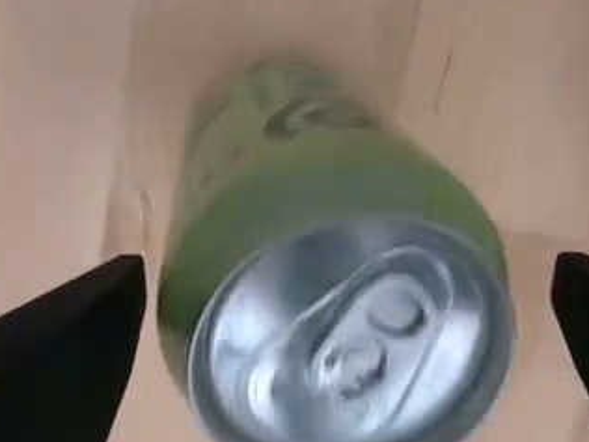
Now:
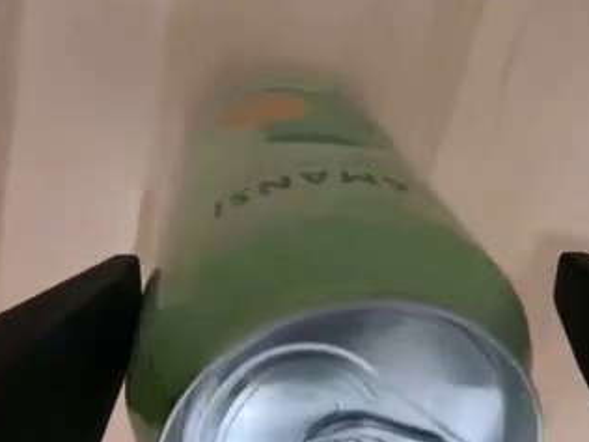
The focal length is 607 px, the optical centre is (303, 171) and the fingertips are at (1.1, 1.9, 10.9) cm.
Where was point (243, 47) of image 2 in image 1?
[205, 44]
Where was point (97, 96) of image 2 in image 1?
[67, 98]
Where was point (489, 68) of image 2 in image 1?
[430, 69]
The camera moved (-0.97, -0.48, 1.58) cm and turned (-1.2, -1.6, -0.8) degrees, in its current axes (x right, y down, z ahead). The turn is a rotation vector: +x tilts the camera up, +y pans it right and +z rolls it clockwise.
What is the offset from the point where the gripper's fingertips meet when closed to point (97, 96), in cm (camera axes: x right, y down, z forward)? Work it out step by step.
In image 1: (67, 98)
Lens distortion: small, but the shift is too small to rely on once the turn is undone
Estimated depth ≈ 17.9 cm
Right of the camera = (x − centre x) × depth / focal length = (97 − 303) × 17.9 / 607 = -6.1 cm
Down from the camera = (y − centre y) × depth / focal length = (96 − 171) × 17.9 / 607 = -2.2 cm
Offset = (right, down, depth) − fingertips = (-6.1, -2.2, 17.9) − (1.1, 1.9, 10.9) = (-7.2, -4.1, 7.0) cm
If I closed now, would that point be between the fingertips? no
